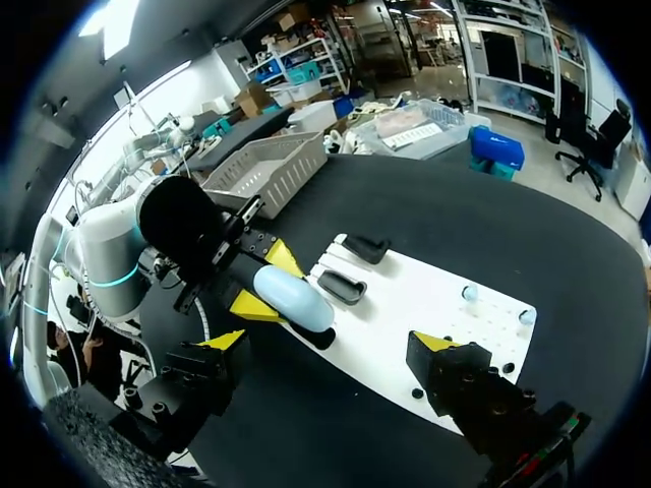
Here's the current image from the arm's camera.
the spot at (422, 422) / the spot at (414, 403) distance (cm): 3
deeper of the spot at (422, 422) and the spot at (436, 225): spot at (436, 225)
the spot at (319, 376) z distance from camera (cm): 22
